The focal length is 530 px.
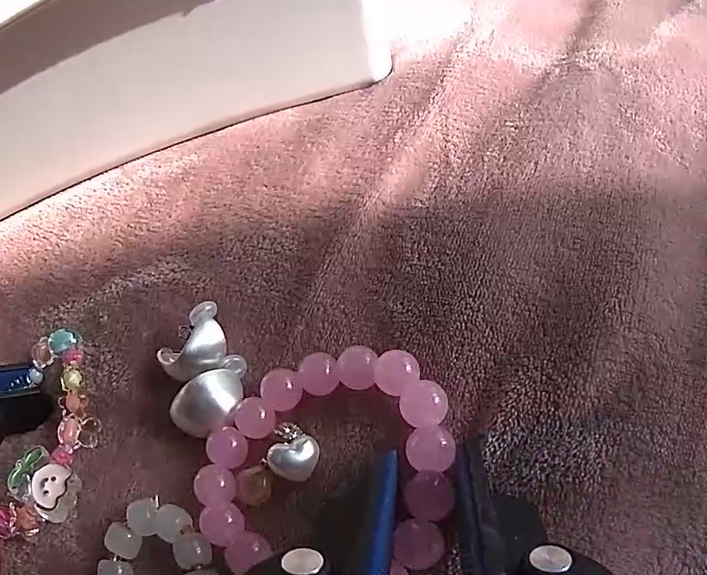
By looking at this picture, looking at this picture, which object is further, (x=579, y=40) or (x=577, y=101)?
(x=579, y=40)

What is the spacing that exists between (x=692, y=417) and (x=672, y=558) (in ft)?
0.12

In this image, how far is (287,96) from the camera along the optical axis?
0.23m

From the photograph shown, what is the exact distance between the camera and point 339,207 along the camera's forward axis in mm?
180

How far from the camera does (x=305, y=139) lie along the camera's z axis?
20.8cm

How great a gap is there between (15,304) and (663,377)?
245 mm

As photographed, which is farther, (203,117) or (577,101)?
(203,117)

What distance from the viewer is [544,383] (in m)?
0.13

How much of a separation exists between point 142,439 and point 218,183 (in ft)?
0.34

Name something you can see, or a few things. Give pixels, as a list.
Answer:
- pink bead bracelet [332,375]

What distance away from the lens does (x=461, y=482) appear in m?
0.10

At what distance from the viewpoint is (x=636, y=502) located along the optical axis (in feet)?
0.34

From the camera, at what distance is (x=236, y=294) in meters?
0.17

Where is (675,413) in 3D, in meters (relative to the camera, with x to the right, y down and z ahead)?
(0.079, 0.031, 0.111)

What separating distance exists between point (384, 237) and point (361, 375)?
0.166 ft

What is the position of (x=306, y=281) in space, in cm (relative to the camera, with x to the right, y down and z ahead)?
(-1.5, -0.2, 16.6)

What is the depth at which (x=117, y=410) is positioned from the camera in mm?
160

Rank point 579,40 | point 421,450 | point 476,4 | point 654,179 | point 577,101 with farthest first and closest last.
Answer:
point 476,4 → point 579,40 → point 577,101 → point 654,179 → point 421,450
